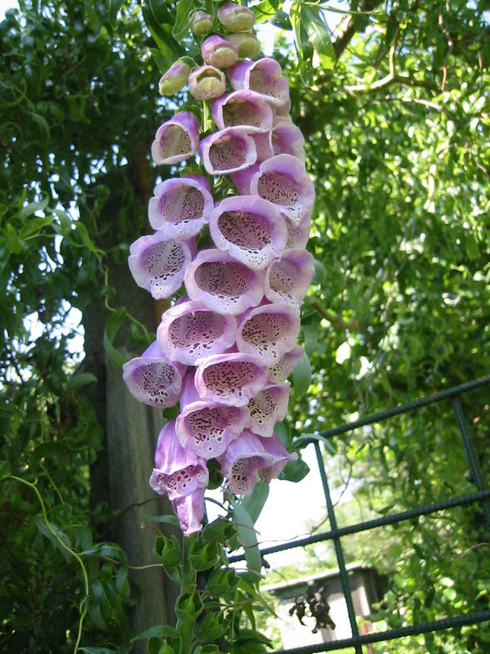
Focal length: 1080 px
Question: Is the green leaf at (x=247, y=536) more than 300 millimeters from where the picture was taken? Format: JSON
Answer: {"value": true}

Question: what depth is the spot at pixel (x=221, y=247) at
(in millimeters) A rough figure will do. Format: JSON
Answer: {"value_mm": 571}

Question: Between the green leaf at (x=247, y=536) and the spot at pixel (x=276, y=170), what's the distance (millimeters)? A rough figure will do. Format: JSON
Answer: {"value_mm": 209}

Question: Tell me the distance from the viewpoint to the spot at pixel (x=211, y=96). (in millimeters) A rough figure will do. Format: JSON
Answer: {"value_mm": 605}

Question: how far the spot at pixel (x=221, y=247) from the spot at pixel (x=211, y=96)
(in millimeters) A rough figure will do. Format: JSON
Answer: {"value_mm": 94}

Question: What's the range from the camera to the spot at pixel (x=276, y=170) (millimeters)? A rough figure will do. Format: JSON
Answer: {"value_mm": 599}

